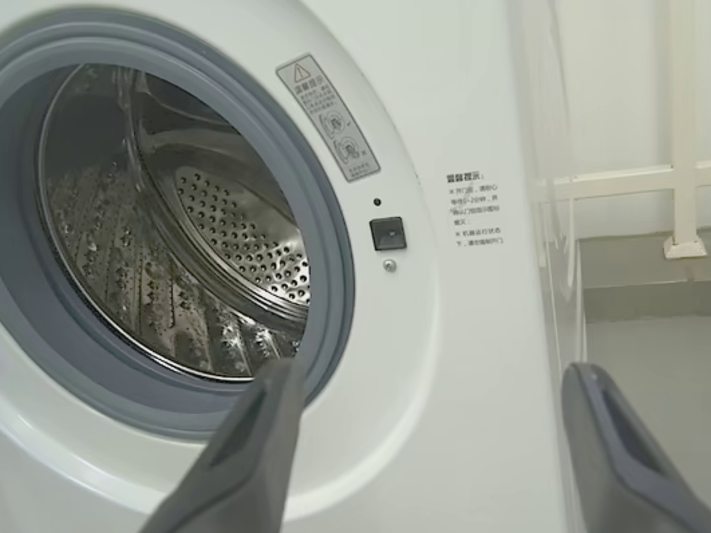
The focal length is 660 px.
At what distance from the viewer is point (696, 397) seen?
89.6 centimetres

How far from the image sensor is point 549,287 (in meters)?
0.41

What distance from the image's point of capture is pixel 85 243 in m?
0.69

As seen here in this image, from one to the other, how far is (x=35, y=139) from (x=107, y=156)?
221 millimetres

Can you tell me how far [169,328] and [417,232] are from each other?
1.457ft

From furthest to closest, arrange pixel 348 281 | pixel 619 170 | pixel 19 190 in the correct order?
pixel 619 170 > pixel 19 190 > pixel 348 281

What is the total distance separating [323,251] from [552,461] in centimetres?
20.7

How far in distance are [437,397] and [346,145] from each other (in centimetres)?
17.6

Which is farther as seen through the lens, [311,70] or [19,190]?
[19,190]

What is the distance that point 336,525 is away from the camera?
0.52 meters

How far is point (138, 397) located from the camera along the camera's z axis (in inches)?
22.52

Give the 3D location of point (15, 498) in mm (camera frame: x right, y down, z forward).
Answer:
(-316, 217, 635)

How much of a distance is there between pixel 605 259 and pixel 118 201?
0.83 metres

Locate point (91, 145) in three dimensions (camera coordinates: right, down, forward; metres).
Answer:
(-0.279, -0.128, 0.728)

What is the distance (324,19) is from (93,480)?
17.76 inches

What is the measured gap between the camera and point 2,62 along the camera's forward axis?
46.1 centimetres

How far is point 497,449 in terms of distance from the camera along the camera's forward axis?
1.448 ft

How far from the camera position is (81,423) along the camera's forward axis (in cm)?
58.9

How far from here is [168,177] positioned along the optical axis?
82.3cm

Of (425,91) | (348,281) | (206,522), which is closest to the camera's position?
(206,522)

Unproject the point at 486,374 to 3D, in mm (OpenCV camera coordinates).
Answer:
(84, 70, 420)
